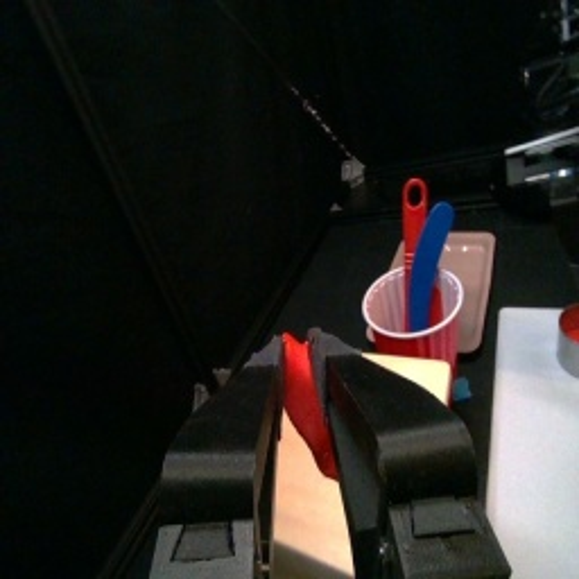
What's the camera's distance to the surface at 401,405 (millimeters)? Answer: I'd estimate 83mm.
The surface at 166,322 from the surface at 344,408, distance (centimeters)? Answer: Close to 44.9cm.
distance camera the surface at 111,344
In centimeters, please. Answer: 44.8cm, roughly.
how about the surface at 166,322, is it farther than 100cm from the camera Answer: No.
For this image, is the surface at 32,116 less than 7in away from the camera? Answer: No.
